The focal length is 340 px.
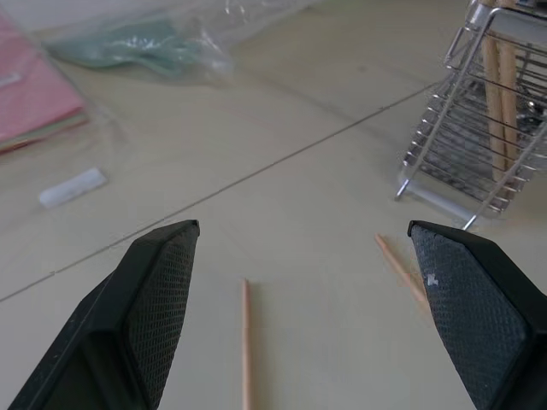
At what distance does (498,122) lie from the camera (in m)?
0.21

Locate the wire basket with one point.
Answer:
(479, 136)

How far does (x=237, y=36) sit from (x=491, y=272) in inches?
17.82

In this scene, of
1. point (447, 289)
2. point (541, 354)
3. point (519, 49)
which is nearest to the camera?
point (541, 354)

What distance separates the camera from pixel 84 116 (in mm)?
337

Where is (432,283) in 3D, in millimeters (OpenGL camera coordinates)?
(43, -21, -91)

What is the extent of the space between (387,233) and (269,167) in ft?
0.39

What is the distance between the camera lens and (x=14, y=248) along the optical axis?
24.1 cm

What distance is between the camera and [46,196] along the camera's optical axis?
0.905 feet

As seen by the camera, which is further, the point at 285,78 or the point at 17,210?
the point at 285,78

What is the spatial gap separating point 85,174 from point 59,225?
0.06 metres

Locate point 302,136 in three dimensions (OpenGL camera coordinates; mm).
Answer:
(29, 71, -342)

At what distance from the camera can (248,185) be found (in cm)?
29.4

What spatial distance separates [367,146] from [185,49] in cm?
25.2

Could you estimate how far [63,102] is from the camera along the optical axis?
0.35m

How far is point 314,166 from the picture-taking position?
314 mm

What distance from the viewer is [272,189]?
292mm

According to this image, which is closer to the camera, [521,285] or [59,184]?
[521,285]
